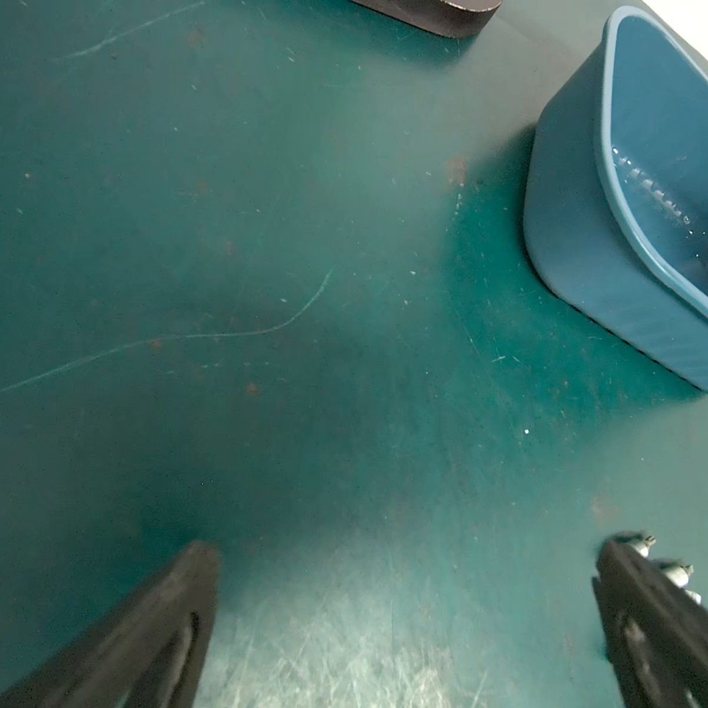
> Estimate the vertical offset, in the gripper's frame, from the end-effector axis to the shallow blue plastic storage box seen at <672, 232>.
You'd move 0.9 in up.
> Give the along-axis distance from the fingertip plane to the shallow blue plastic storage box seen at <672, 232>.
About 9.4 in.
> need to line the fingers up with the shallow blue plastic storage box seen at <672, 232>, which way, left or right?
The answer is right.
